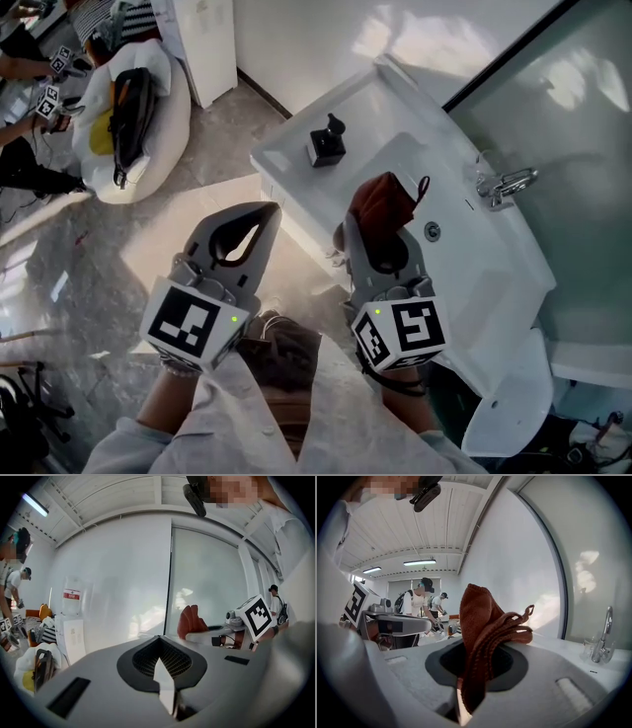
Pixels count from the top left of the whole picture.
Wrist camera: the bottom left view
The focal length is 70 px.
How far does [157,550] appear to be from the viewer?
0.81 metres

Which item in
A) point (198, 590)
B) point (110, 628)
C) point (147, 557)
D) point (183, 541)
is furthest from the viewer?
point (183, 541)

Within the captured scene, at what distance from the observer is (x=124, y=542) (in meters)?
0.85

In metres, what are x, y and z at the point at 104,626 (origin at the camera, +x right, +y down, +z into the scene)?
(-0.601, 0.297, 0.712)

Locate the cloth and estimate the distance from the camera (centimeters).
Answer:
(191, 621), 17.4 centimeters

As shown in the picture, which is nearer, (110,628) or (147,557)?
(110,628)

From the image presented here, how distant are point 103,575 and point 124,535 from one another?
721mm

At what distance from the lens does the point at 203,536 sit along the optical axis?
1040 mm

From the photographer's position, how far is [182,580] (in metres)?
0.92

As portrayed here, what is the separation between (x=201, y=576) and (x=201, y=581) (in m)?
0.07

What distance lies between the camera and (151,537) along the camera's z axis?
845 millimetres

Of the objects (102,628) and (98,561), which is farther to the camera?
(98,561)

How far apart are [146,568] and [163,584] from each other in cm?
26.5

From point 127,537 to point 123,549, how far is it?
0.818 feet

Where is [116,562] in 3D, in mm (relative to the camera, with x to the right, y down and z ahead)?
(-517, -470, 806)

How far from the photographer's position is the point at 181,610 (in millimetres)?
867

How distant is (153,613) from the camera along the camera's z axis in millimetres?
719

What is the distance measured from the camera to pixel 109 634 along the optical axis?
0.70m
